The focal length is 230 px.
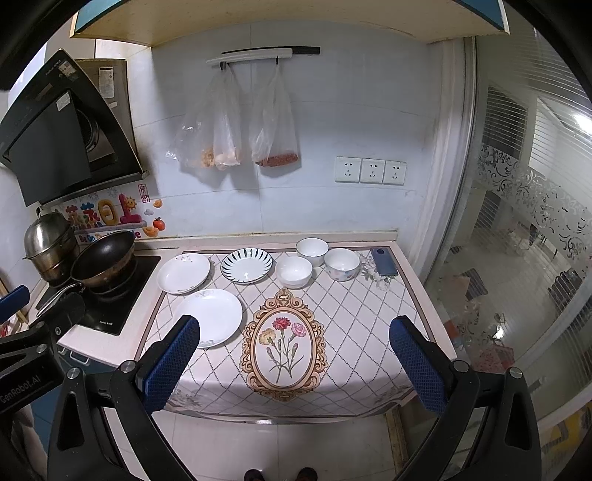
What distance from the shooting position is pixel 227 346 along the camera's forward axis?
529mm

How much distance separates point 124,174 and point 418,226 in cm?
108.5

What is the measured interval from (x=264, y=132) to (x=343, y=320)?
0.576 m

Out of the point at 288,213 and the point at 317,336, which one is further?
the point at 288,213

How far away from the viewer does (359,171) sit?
0.727 m

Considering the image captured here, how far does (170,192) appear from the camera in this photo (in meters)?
0.739

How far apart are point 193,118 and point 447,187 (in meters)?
0.803

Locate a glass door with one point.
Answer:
[518, 259]

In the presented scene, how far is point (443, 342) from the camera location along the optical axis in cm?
50.8

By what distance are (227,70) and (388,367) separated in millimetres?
899

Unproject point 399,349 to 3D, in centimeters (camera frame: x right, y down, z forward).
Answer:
(5.4, 5.1, 10.1)

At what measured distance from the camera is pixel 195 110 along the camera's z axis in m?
0.528

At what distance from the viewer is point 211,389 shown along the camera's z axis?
0.454 m

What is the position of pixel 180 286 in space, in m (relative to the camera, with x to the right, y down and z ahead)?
(-0.389, 0.117, 0.699)

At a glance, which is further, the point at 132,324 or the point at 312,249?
the point at 312,249

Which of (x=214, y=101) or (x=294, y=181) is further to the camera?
(x=294, y=181)

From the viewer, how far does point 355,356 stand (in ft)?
1.660

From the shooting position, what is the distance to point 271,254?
0.832 m
